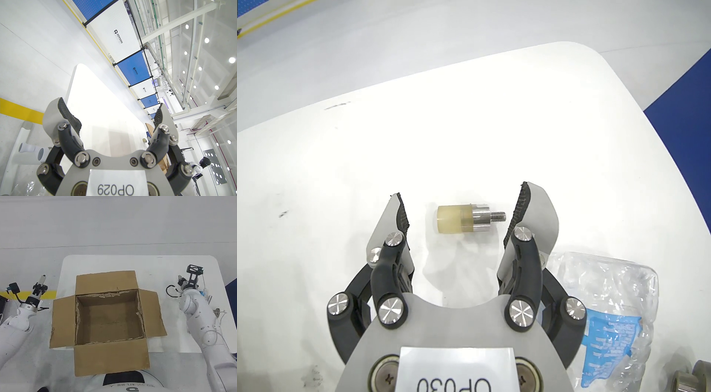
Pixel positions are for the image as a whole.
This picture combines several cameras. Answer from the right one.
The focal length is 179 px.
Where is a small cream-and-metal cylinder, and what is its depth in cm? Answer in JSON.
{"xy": [459, 220], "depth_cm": 15.3}
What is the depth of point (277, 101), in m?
1.126
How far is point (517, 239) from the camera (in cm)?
7.9
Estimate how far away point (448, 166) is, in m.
0.190
